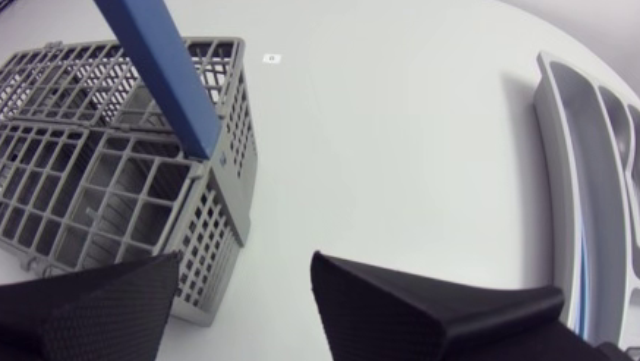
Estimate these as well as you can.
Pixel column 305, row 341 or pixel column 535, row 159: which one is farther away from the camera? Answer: Pixel column 535, row 159
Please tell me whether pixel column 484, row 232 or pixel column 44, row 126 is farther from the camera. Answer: Pixel column 484, row 232
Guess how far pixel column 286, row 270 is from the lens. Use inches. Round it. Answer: 9 inches
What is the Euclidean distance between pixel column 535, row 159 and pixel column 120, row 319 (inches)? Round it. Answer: 14 inches
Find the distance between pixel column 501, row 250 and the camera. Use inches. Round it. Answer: 10 inches
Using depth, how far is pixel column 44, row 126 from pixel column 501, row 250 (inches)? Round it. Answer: 13 inches
